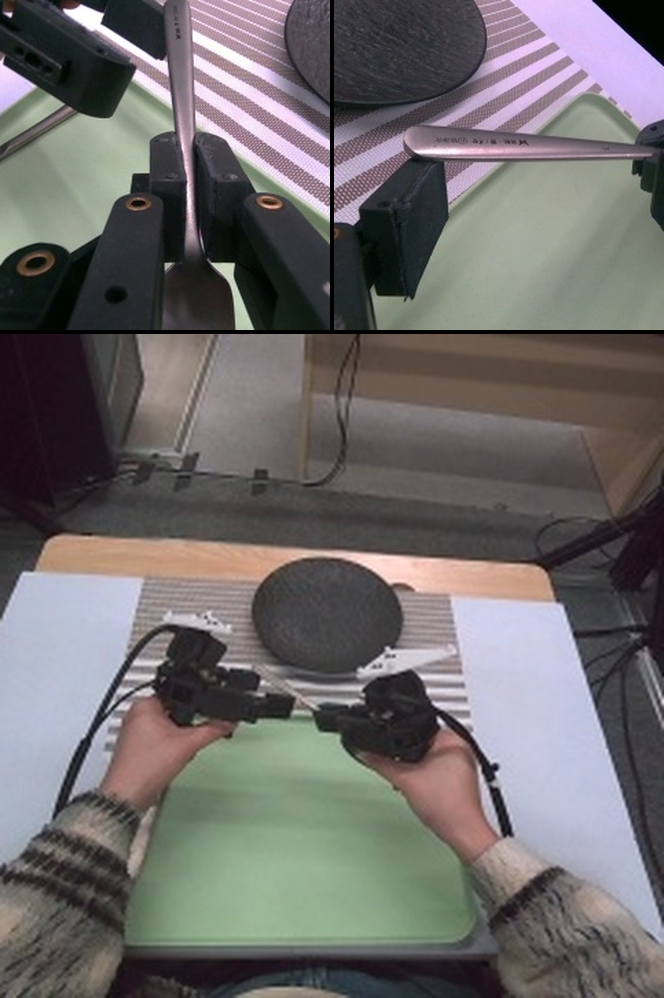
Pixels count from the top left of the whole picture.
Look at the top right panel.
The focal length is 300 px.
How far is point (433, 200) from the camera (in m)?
0.08
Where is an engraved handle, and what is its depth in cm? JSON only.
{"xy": [503, 146], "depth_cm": 9.0}
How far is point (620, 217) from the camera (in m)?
0.24
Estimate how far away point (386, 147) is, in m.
0.19
